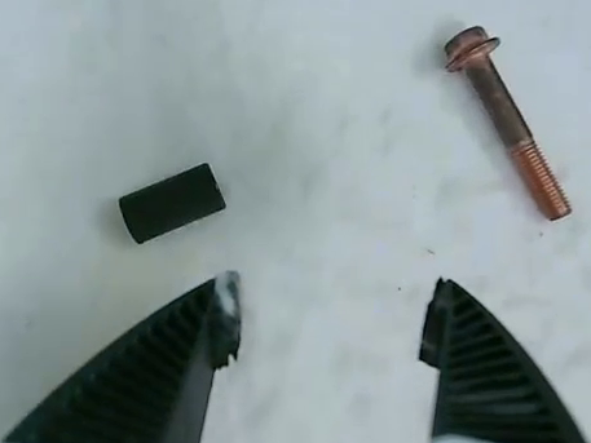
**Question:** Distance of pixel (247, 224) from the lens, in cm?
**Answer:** approximately 22.9 cm

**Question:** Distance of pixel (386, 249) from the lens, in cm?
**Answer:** approximately 23.1 cm

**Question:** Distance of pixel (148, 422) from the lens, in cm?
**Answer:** approximately 9.0 cm

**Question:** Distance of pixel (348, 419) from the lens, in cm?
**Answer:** approximately 22.4 cm

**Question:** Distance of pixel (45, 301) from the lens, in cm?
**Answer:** approximately 21.9 cm

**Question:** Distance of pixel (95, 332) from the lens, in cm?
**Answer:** approximately 21.8 cm

